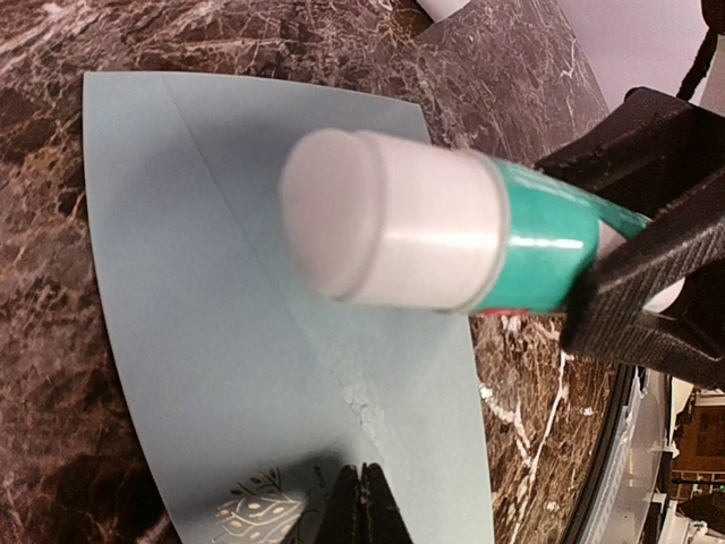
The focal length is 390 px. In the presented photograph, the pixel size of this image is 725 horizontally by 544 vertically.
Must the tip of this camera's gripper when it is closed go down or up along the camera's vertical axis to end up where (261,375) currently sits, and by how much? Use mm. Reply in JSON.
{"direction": "up", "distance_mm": 31}

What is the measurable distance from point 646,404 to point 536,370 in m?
0.374

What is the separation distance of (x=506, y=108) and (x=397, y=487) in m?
0.187

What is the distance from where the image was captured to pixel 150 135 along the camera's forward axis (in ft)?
0.243

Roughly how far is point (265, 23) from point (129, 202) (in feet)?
0.221

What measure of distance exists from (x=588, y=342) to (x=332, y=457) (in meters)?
0.069

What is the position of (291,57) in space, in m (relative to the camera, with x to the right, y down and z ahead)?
(-0.018, -0.063, 0.101)

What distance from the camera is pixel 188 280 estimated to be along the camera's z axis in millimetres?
77

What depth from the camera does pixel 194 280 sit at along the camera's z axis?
0.078 metres

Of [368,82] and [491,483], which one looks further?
[491,483]

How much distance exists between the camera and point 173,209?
76mm

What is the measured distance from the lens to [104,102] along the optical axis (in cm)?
6.8

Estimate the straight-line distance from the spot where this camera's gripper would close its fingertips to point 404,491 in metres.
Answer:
0.026

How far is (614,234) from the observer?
0.173 ft

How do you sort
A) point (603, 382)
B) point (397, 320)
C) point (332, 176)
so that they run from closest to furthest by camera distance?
point (332, 176) → point (397, 320) → point (603, 382)

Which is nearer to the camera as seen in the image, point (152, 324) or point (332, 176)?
point (332, 176)

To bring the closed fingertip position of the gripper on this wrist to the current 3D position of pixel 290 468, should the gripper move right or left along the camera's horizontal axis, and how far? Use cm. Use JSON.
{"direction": "left", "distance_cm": 1.8}

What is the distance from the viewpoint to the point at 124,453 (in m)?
0.064

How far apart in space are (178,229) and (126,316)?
2.1 centimetres

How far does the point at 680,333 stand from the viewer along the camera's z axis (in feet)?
0.213

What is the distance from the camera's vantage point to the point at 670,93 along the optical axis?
393 millimetres

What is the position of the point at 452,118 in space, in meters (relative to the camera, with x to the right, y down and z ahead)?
(0.041, -0.064, 0.149)

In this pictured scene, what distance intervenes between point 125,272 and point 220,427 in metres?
0.038

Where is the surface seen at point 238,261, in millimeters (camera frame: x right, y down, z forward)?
(-25, -3, 84)

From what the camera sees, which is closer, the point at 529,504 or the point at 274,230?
the point at 274,230

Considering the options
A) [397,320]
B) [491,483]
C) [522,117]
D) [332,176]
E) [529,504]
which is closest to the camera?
[332,176]

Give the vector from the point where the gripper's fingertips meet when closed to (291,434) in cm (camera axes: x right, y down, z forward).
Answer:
(-1.7, -1.5, -0.5)
